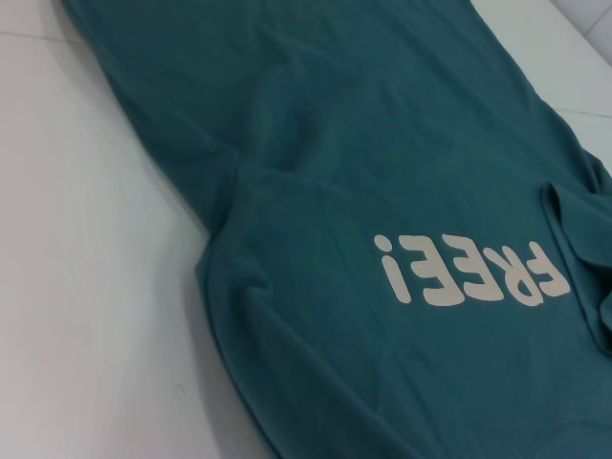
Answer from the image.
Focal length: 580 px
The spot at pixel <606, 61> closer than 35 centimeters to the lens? Nope
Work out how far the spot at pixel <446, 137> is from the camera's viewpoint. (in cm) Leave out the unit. 49.1
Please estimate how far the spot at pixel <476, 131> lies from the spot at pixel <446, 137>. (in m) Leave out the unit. 0.048
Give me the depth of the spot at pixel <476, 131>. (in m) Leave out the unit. 0.522
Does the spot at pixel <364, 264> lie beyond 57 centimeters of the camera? Nope
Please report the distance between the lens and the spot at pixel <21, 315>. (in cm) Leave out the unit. 23.7
